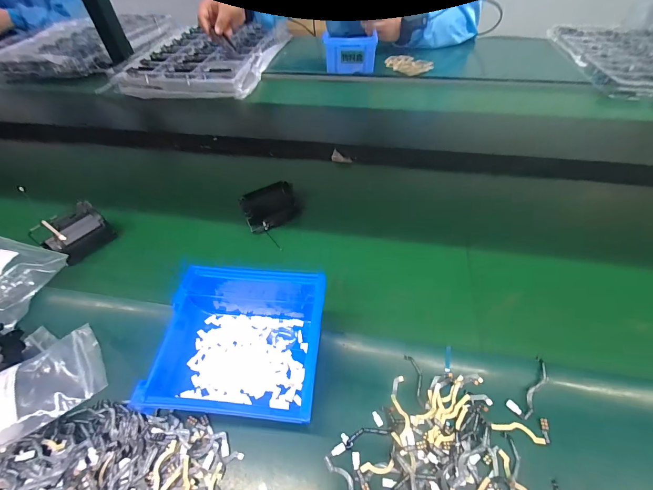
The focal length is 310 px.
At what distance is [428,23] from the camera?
0.81 m

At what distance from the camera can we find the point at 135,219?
0.41 meters

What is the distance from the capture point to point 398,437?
0.24 m

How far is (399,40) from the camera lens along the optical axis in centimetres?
85.0

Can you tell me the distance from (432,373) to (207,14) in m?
0.87

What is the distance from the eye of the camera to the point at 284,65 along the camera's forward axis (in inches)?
34.77

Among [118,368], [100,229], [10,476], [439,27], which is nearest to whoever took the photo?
[10,476]

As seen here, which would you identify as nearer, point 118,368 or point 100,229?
point 118,368

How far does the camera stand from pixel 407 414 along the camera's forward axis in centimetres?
25.2

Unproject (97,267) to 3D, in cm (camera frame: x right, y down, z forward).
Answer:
(-27.9, 2.8, 38.0)

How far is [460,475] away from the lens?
0.22 metres

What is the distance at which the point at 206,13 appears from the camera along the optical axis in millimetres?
725

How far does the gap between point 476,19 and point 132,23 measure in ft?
3.45

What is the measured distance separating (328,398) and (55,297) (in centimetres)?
31.2

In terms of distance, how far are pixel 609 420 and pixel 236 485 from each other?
303 mm

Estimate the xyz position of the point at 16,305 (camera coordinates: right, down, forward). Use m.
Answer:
(-0.306, 0.060, 0.309)

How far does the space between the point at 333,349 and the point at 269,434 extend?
84mm

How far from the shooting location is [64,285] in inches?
13.71

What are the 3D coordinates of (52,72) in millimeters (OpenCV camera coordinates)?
(-709, -445, 807)

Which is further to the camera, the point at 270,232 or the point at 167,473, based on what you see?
the point at 270,232

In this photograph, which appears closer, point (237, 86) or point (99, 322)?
point (99, 322)

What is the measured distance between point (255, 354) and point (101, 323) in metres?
0.17

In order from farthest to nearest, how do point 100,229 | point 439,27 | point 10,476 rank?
point 439,27 → point 100,229 → point 10,476
